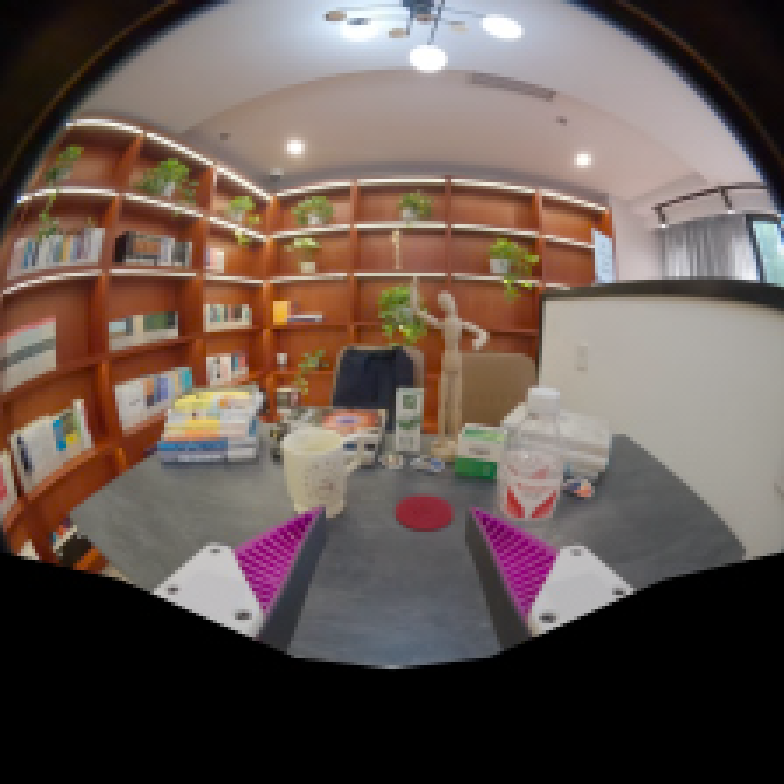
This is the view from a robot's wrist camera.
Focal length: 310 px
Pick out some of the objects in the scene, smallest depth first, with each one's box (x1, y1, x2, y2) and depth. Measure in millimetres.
clear plastic bottle: [497, 388, 564, 525]; 243 mm
white mug: [280, 427, 364, 518]; 377 mm
red round coaster: [396, 497, 452, 532]; 433 mm
green and white box: [455, 424, 508, 480]; 513 mm
wooden mannequin figure: [410, 276, 490, 462]; 591 mm
green and white box: [396, 388, 424, 455]; 603 mm
book: [284, 406, 388, 466]; 677 mm
chair: [462, 354, 536, 427]; 1211 mm
chair: [329, 343, 424, 430]; 1226 mm
potted green plant: [490, 238, 539, 301]; 2114 mm
potted green plant: [399, 189, 434, 220]; 2124 mm
potted green plant: [290, 196, 332, 224]; 2168 mm
potted green plant: [378, 287, 427, 346]; 2280 mm
potted green plant: [284, 234, 322, 273]; 2306 mm
potted green plant: [294, 350, 326, 399]; 2573 mm

